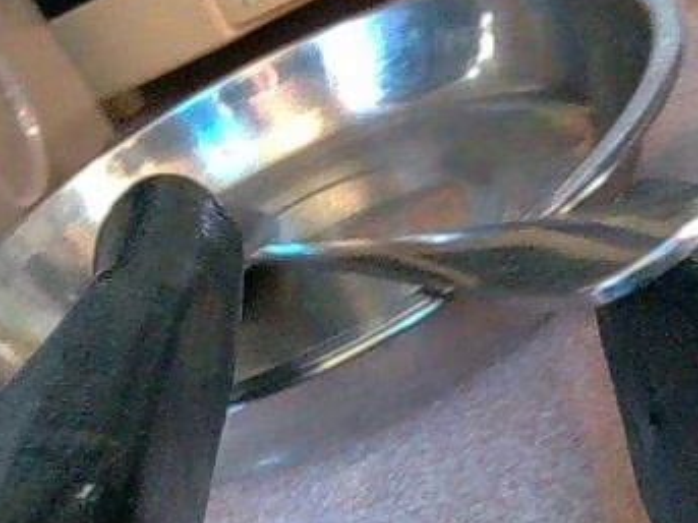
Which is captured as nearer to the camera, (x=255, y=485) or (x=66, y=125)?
(x=255, y=485)

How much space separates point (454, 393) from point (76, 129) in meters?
0.22

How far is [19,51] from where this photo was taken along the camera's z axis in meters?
0.29

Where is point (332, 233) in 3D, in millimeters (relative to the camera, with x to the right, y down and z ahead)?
(-5, -8, 223)

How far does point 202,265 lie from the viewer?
0.09 metres

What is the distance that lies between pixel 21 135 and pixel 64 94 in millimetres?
40

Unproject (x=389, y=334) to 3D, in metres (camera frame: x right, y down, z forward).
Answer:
(0.006, 0.011, 0.120)

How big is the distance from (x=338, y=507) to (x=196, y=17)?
28.1 centimetres

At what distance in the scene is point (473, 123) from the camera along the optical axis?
0.21 m

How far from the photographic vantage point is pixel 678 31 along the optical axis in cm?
14.2

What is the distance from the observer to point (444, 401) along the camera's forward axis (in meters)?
0.14

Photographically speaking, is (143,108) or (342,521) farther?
(143,108)

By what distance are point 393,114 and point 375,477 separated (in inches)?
5.03

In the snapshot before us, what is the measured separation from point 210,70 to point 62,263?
0.19 meters

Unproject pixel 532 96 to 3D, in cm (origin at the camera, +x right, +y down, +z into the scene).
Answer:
(4.6, -4.2, 20.6)

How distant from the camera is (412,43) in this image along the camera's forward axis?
233 mm

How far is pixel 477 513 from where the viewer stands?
12.0 centimetres

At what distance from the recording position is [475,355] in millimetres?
136

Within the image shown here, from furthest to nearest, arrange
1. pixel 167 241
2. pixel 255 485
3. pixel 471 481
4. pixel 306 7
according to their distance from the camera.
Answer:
pixel 306 7 > pixel 255 485 > pixel 471 481 > pixel 167 241

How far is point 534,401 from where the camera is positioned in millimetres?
132

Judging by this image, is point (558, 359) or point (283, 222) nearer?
point (558, 359)

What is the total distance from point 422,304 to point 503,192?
0.281ft

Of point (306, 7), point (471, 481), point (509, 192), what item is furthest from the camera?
point (306, 7)
